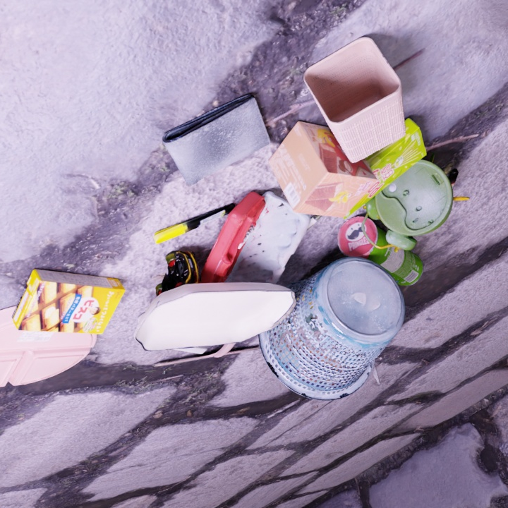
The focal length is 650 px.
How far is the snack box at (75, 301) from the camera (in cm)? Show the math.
Edges: (20, 299), (115, 310)
Actual span ≈ 13.7 cm
Span in pixels = √((115 − 20)² + (310 − 299)²) = 96 px
Distance = focal length × actual span ÷ span in pixels = 650 × 13.7 ÷ 96 = 92.8 cm
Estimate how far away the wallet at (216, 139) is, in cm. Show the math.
Edges: (173, 160), (261, 114)
Actual span ≈ 12.1 cm
Span in pixels = √((261 − 173)² + (160 − 114)²) = 99 px
Distance = focal length × actual span ÷ span in pixels = 650 × 12.1 ÷ 99 = 79.4 cm
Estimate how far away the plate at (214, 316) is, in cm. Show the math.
Edges: (139, 320), (293, 306)
Actual span ≈ 23.2 cm
Span in pixels = √((293 − 139)² + (320 − 306)²) = 155 px
Distance = focal length × actual span ÷ span in pixels = 650 × 23.2 ÷ 155 = 97.3 cm
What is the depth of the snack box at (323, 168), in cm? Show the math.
Edges: (296, 121), (373, 194)
Actual span ≈ 13.8 cm
Span in pixels = √((373 − 296)² + (194 − 121)²) = 106 px
Distance = focal length × actual span ÷ span in pixels = 650 × 13.8 ÷ 106 = 84.6 cm
